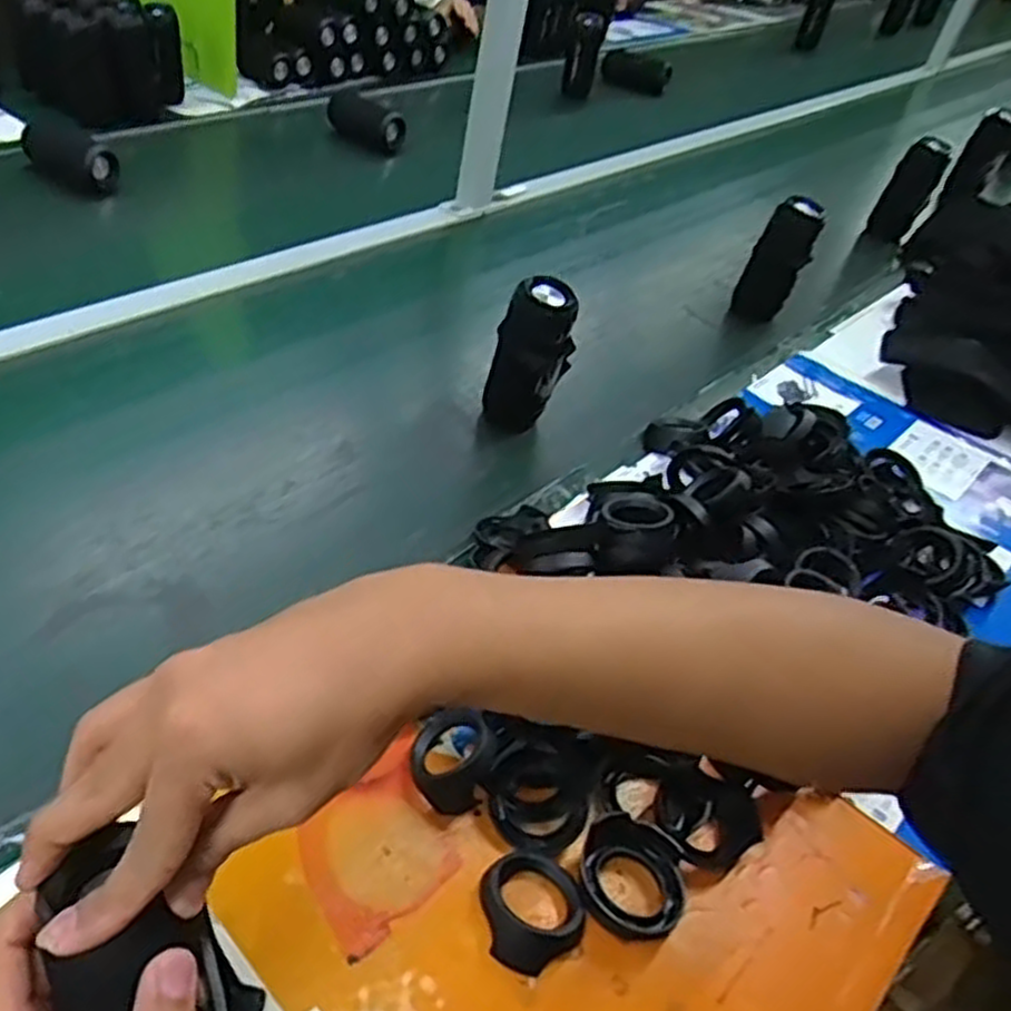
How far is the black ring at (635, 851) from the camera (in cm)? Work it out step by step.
Endpoints: (626, 814), (626, 939)
True size ≈ 7.6 cm
Size in pixels = 939 - 814 = 125 px
Focal length ≈ 840 px
Distance from the camera = focal length * true size / size in pixels = 840 * 7.6 / 125 = 51.1 cm
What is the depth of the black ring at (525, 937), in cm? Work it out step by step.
Endpoints: (532, 851), (532, 977)
True size ≈ 7.4 cm
Size in pixels = 977 - 851 = 126 px
Distance from the camera = focal length * true size / size in pixels = 840 * 7.4 / 126 = 49.3 cm
